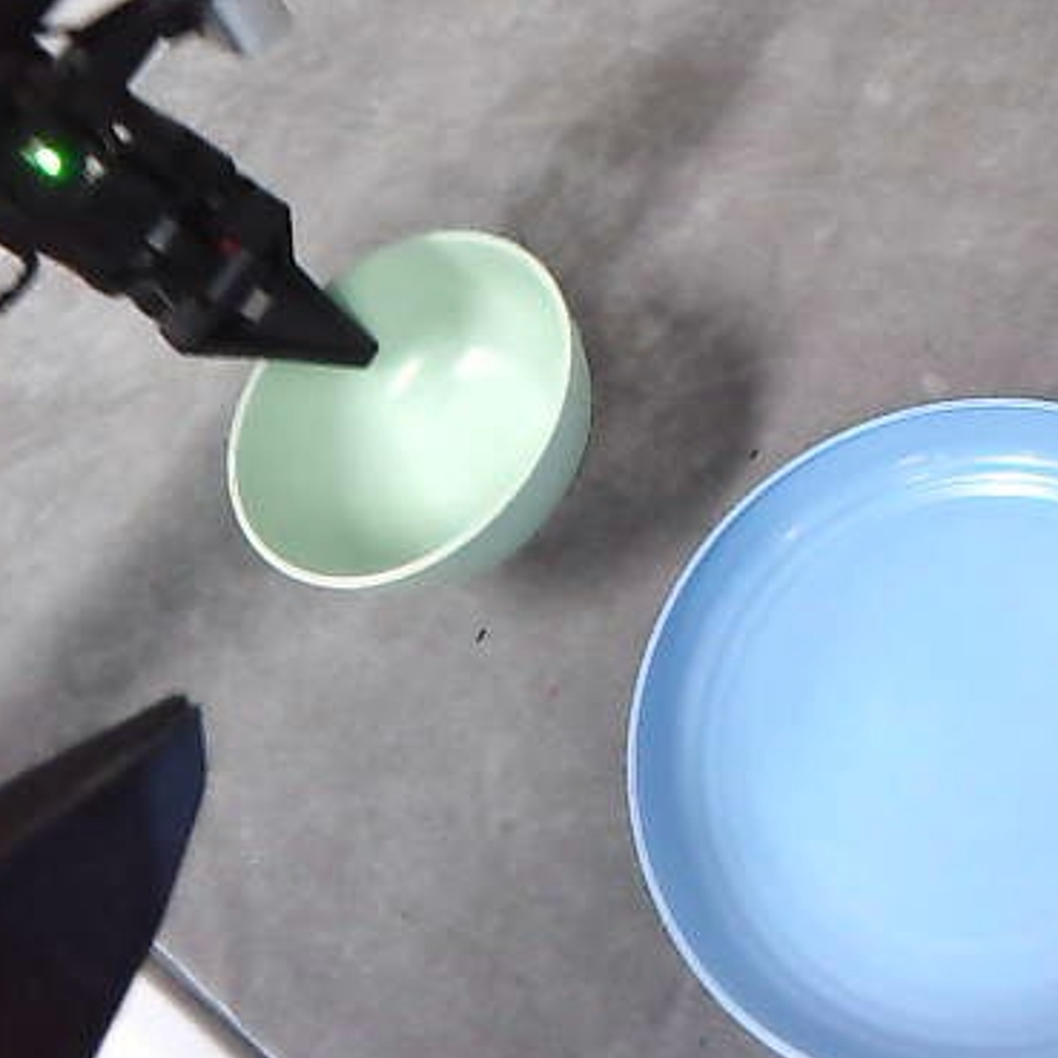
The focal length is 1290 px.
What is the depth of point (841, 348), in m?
0.47
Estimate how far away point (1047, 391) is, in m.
0.42
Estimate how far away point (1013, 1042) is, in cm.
32.3
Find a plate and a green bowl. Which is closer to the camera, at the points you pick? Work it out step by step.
Plate: pixel (904, 850), depth ~ 36.4 cm
Green bowl: pixel (408, 468), depth ~ 48.2 cm
Depths: 36.4 < 48.2
Closer to the camera: plate
